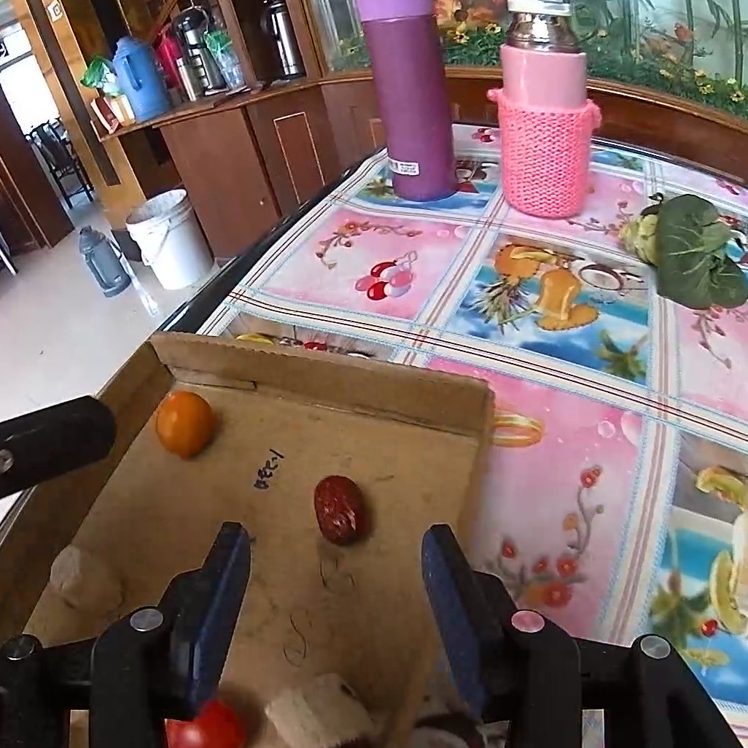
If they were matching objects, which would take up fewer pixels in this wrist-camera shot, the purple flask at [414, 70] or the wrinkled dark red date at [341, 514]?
the purple flask

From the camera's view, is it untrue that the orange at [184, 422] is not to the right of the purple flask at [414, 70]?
no

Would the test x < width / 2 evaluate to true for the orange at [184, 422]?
yes

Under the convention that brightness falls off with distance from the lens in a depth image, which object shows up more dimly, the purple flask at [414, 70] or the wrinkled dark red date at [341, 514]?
the purple flask

